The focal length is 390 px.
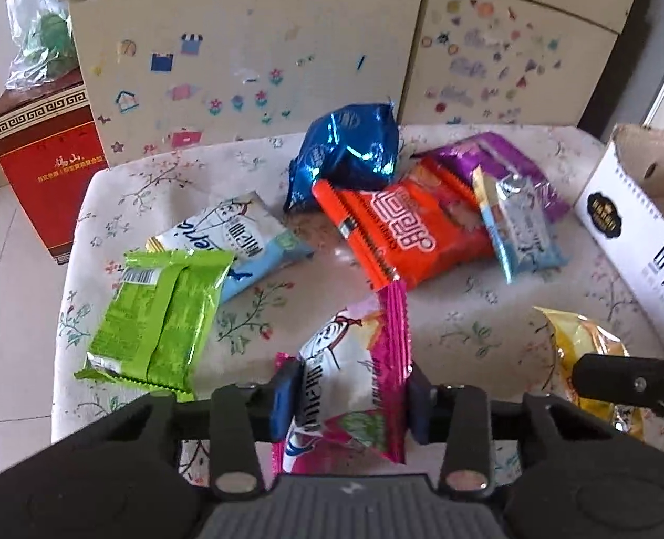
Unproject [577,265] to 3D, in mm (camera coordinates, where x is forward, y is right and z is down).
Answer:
(247, 179, -4)

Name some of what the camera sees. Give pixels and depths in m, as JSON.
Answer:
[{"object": "stickered cabinet", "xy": [251, 54], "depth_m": 0.257}, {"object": "blue foil bag", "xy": [351, 154], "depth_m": 0.236}, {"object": "red carton", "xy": [47, 149], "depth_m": 0.401}, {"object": "flowered tablecloth", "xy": [462, 322], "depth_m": 0.212}, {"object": "green packet", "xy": [162, 317], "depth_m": 0.179}, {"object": "orange packet", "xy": [409, 233], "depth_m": 0.213}]

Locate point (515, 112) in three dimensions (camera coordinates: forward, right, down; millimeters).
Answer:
(366, 196, -172)

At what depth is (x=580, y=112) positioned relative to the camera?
0.385m

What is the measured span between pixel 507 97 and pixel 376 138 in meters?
0.205

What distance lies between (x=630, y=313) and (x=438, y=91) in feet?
0.829

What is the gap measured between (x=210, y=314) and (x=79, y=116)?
0.401 m

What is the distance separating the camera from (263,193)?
0.275 meters

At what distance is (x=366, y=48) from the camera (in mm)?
276

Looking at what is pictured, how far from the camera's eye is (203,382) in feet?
0.586

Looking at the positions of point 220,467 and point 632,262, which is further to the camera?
point 632,262

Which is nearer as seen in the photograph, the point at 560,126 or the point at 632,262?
the point at 632,262

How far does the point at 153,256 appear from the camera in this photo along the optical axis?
0.203 metres

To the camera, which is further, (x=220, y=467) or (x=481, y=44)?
(x=481, y=44)

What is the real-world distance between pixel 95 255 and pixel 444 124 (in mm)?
329

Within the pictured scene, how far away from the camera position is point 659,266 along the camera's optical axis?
200 mm

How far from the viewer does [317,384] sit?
12.4cm

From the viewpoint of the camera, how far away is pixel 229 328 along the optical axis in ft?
0.657
